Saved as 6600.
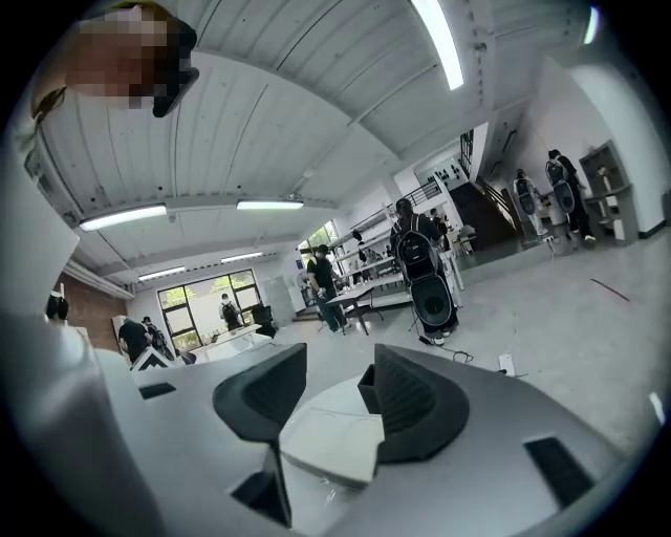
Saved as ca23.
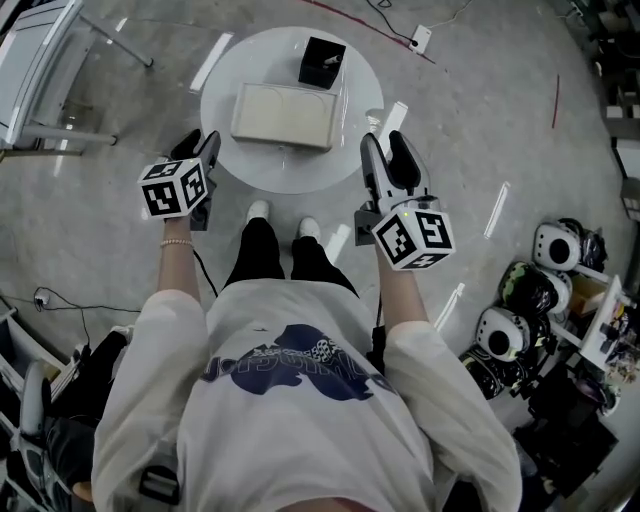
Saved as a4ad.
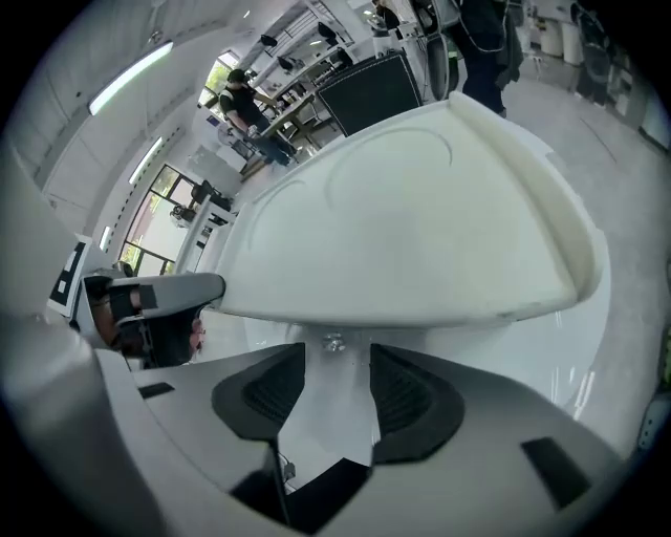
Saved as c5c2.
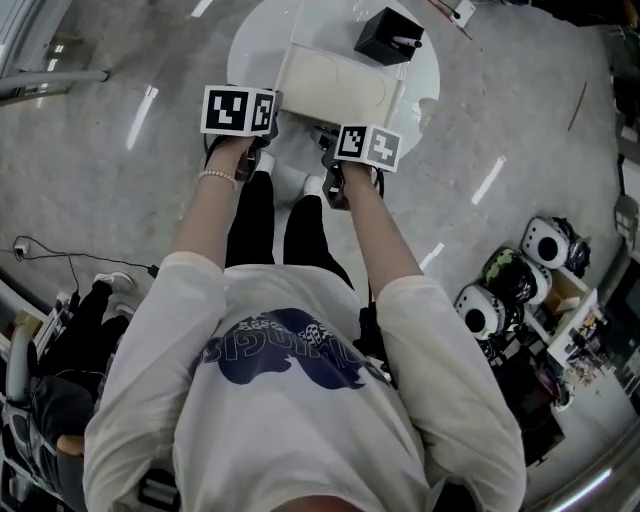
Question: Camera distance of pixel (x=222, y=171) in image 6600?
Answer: 1.66 m

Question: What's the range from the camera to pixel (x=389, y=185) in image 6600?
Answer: 2.94 m

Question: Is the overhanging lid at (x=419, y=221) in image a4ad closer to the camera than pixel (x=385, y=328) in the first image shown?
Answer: Yes

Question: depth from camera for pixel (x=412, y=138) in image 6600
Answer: 2.25 m

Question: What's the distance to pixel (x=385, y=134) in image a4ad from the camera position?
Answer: 0.09 m

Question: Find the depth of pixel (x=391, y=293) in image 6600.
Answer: 3.48 m

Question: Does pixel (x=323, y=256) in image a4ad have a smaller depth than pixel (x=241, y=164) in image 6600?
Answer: Yes

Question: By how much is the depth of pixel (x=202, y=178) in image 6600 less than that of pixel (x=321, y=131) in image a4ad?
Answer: 0.53 m

